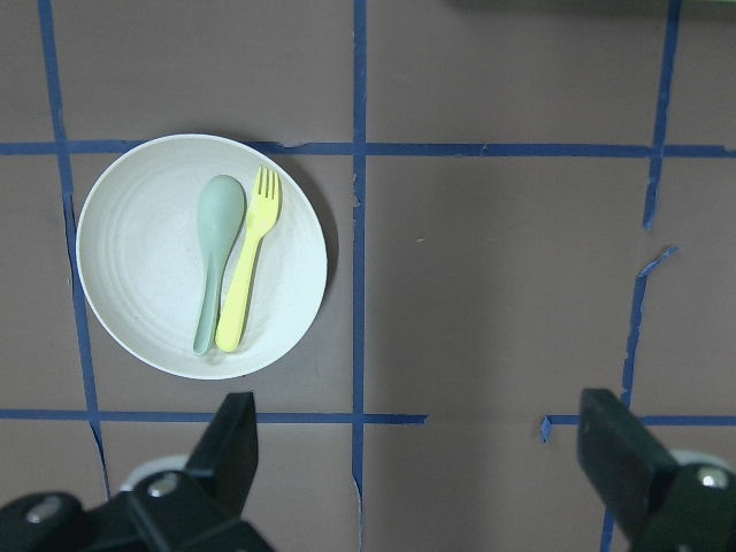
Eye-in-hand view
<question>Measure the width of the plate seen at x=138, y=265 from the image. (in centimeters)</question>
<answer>19.9 cm</answer>
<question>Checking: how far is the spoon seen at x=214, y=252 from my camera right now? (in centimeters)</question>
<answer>43.6 cm.</answer>
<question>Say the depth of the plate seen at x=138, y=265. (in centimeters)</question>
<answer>It's roughly 44.8 cm from the lens.</answer>
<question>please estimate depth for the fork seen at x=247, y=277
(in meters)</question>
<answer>Around 0.443 m.</answer>
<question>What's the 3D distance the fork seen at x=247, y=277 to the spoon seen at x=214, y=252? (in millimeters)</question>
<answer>Looks like 33 mm.</answer>
